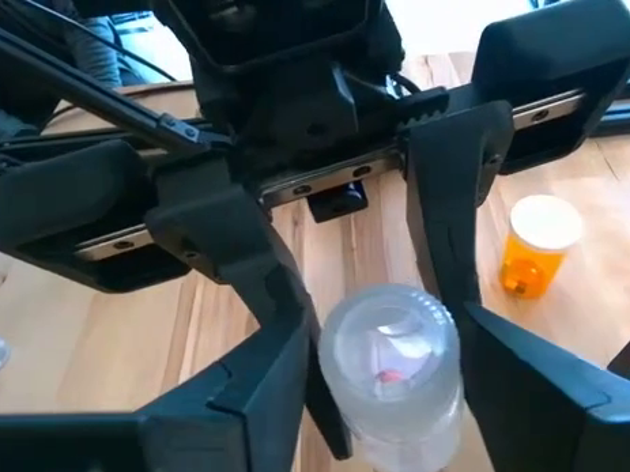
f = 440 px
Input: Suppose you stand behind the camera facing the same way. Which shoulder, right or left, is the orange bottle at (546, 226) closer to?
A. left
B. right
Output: B
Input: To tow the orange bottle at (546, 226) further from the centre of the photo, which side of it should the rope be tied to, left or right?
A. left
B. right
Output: B
